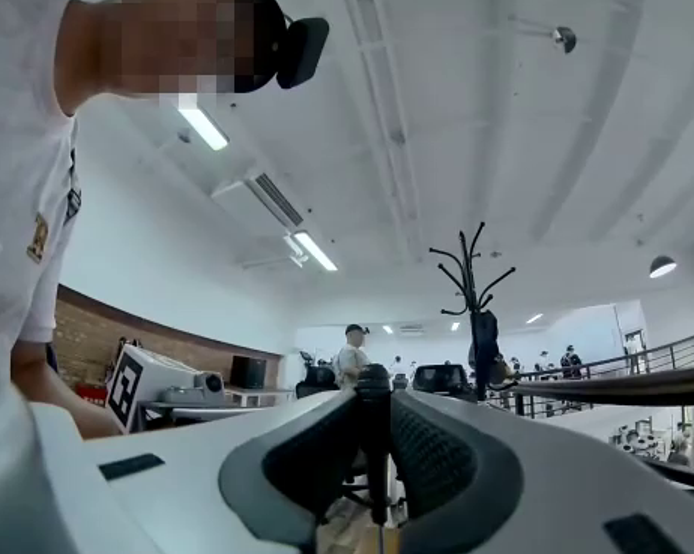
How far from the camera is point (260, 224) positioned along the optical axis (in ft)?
10.424

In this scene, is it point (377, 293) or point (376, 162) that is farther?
point (377, 293)

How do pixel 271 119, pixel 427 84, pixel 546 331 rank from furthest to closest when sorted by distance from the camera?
pixel 546 331 → pixel 271 119 → pixel 427 84

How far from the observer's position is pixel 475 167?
2.934m

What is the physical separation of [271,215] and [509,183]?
12.397 feet

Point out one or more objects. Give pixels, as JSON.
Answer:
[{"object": "coat stand", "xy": [472, 284]}, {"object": "thin screwdriver", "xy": [373, 448]}]

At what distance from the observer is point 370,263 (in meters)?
5.459

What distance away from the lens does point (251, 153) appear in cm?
269.2

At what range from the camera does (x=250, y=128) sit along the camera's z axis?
2.608 metres

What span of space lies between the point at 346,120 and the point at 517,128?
2.281 meters

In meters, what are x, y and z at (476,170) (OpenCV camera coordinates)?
(1.967, -1.657, 2.980)

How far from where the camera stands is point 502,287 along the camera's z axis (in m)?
4.502

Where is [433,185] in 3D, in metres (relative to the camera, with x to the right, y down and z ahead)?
(1.374, -1.490, 3.366)

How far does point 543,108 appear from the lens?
1873mm

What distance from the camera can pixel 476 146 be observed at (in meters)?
2.626

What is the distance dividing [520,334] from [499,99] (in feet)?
16.101

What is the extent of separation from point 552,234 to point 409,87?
4.408m
